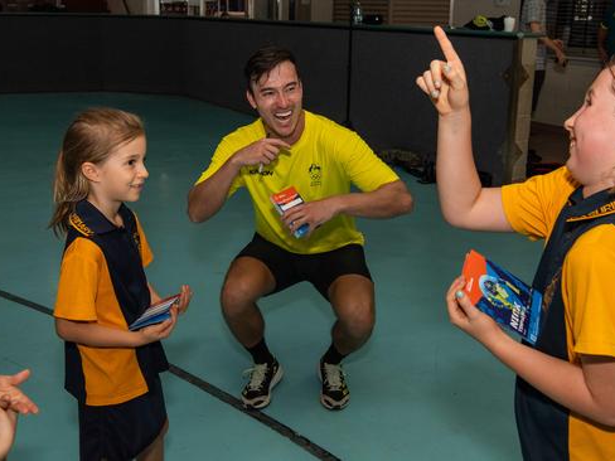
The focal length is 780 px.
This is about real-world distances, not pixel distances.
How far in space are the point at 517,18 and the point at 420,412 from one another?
28.2ft

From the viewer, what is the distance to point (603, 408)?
1.52 meters

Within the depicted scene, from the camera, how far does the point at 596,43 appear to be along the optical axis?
9.95 meters

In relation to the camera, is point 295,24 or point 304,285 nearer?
point 304,285

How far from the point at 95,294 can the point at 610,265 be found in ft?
4.50

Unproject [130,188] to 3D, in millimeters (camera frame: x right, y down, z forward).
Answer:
(-518, -124, 2256)

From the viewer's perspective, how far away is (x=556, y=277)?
5.25 ft

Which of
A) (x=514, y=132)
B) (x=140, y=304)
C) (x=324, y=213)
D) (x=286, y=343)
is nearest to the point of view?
(x=140, y=304)

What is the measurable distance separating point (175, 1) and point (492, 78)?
999cm

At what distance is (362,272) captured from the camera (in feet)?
11.0

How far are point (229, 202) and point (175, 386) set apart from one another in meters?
3.23

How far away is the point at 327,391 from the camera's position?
3.27 metres

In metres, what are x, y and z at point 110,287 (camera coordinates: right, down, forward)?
(-0.57, 0.17, 2.23)

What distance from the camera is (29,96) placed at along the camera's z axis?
12.7m

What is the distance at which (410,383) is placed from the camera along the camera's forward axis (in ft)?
11.4

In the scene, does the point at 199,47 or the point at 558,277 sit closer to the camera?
the point at 558,277

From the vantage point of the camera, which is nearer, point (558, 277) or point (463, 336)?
point (558, 277)

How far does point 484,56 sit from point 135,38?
7936 millimetres

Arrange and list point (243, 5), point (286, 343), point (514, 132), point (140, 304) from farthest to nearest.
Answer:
1. point (243, 5)
2. point (514, 132)
3. point (286, 343)
4. point (140, 304)

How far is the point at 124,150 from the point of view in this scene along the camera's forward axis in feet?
7.39

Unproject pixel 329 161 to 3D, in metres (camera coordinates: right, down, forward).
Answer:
(0.09, -0.30, 3.36)

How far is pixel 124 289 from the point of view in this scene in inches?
89.6

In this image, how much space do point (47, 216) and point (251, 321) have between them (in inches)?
126
